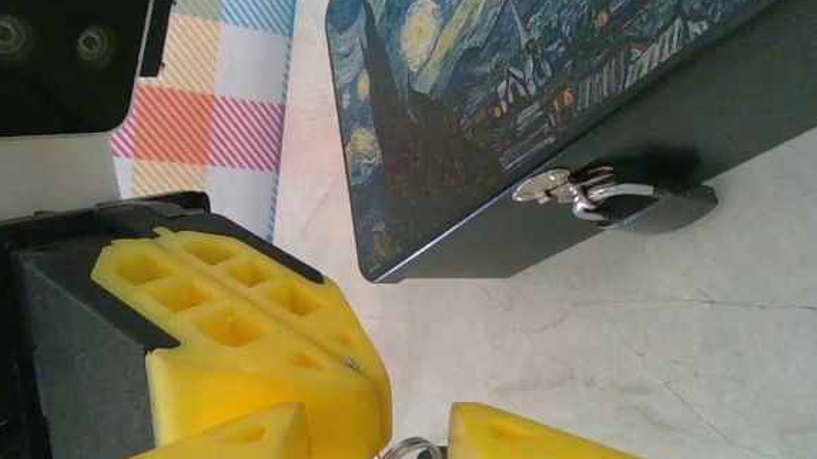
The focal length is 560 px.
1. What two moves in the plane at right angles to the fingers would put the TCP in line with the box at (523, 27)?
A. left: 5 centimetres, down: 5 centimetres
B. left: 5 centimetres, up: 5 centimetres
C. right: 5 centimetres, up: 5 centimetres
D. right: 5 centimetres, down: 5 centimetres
C.
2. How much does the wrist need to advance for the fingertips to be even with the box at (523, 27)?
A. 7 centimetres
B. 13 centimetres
B.
